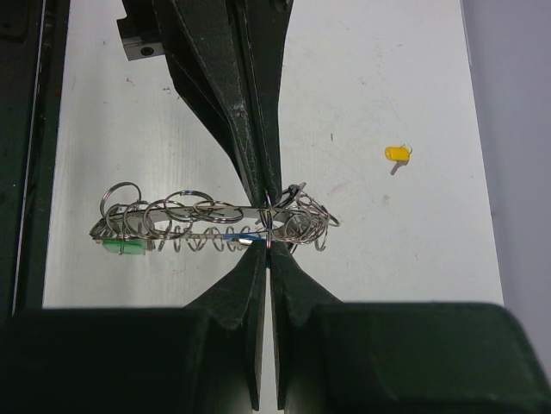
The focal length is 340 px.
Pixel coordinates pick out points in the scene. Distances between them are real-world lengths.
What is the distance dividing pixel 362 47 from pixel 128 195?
17.41 inches

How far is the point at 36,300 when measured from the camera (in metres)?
0.320

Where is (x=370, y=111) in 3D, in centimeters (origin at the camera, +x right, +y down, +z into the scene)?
(15.6, -15.1, 54.4)

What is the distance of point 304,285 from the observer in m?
0.093

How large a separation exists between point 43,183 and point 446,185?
590 millimetres

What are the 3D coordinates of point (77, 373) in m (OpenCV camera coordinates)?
(-0.017, 0.015, 0.030)

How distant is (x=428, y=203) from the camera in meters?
0.562

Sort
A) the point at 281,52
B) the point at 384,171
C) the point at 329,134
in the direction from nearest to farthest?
the point at 281,52
the point at 329,134
the point at 384,171

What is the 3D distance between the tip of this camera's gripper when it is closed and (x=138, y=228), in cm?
6.6

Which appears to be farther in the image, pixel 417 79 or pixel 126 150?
pixel 417 79

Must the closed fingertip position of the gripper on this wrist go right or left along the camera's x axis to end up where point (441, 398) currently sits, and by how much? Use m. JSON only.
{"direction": "right", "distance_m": 0.017}

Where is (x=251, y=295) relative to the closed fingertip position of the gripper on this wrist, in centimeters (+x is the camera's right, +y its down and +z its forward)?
(-0.3, 0.4, -6.2)

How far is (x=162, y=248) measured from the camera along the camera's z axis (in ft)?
1.215

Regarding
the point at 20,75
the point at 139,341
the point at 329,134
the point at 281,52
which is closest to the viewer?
the point at 139,341

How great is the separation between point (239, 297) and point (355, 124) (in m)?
0.484

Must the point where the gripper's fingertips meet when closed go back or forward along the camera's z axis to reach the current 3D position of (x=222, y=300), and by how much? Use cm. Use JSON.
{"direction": "back", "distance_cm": 6.7}

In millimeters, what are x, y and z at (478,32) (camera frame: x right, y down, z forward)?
(417, -353, 683)

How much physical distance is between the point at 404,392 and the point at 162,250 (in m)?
0.371

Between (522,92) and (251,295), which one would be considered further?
(522,92)

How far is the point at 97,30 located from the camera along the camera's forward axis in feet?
1.274

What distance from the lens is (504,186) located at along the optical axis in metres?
0.619

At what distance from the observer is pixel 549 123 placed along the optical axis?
560 millimetres

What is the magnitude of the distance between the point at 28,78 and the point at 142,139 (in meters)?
0.125

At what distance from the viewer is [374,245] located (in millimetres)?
499

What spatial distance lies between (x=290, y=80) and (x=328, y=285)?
293 mm

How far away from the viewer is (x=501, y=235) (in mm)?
620

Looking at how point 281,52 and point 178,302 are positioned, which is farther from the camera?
point 178,302
